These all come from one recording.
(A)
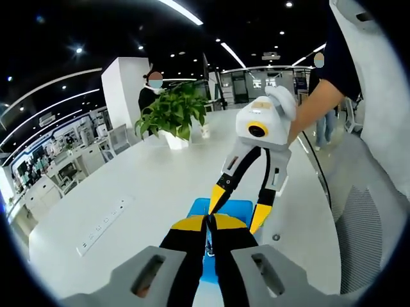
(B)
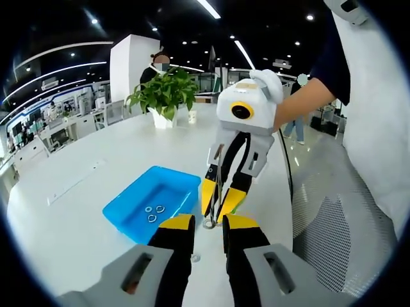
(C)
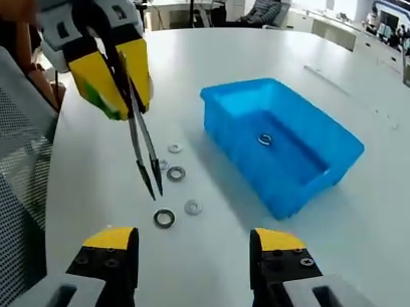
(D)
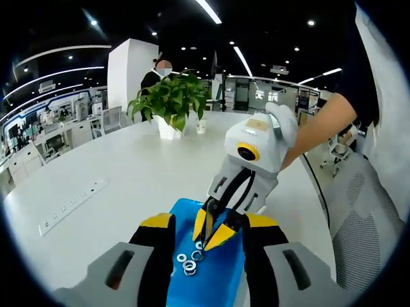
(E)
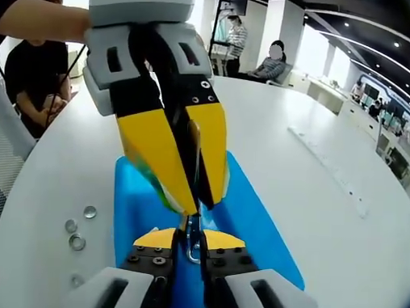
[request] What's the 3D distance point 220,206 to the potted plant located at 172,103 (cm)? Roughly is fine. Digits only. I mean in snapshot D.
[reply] 48
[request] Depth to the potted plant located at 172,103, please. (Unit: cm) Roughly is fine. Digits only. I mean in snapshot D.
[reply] 52
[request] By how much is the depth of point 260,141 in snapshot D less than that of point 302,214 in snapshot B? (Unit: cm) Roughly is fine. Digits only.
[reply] 9
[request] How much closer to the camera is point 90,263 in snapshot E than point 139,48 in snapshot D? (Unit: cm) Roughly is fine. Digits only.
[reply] 205
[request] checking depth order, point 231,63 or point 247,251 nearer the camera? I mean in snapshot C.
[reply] point 247,251
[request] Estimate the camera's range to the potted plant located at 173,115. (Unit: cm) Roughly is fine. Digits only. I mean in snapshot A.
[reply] 59
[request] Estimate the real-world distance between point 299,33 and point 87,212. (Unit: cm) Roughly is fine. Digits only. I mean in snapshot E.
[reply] 500
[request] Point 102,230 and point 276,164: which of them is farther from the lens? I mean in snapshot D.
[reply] point 102,230
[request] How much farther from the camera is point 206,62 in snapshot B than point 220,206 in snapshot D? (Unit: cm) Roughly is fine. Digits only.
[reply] 422
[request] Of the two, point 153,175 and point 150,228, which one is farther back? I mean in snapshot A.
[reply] point 153,175
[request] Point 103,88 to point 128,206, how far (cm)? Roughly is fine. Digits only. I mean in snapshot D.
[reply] 636
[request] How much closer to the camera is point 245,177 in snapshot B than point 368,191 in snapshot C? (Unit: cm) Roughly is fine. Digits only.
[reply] 4
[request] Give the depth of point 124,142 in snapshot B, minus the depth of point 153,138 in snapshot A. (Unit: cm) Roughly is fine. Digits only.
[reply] -55
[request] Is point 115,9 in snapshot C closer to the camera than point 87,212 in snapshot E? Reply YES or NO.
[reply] YES
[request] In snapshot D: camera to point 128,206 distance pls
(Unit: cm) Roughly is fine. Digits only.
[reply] 25
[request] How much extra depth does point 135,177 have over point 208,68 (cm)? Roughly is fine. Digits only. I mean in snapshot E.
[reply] 7
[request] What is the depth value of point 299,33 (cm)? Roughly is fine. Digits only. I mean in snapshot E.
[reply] 305
